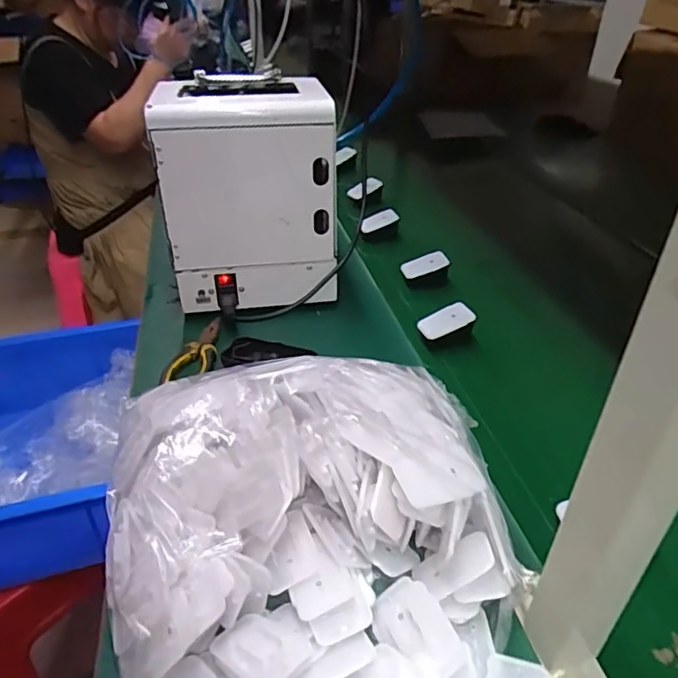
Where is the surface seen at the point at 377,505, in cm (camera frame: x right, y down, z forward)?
(3.0, 13.1, 43.6)

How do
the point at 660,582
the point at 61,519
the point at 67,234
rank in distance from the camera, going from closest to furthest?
the point at 61,519 < the point at 660,582 < the point at 67,234

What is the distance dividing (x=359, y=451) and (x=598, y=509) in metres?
0.201

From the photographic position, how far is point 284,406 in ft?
1.666

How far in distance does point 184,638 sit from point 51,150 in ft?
4.564

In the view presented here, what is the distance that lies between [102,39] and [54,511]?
1225 millimetres

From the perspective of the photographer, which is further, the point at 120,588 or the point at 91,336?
the point at 91,336

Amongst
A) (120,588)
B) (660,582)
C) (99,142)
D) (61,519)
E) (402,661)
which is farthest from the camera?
(99,142)

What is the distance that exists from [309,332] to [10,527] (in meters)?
0.429

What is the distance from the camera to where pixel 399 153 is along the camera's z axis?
180.5cm

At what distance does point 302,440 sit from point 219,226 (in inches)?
15.01

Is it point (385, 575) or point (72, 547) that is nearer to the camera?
point (385, 575)

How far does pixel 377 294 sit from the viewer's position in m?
0.720

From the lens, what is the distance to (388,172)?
186.1 centimetres

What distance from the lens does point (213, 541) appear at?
1.327 ft

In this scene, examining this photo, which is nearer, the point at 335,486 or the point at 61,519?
the point at 335,486

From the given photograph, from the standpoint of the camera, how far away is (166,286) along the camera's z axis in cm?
85.1

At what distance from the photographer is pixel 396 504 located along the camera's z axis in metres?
0.435

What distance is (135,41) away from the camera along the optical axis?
1331 millimetres

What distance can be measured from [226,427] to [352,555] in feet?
0.497

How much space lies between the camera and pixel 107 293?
158.1cm

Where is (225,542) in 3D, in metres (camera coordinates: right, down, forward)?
(-0.081, 0.145, 0.397)

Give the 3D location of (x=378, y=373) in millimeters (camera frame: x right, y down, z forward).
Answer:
(37, 33, 533)
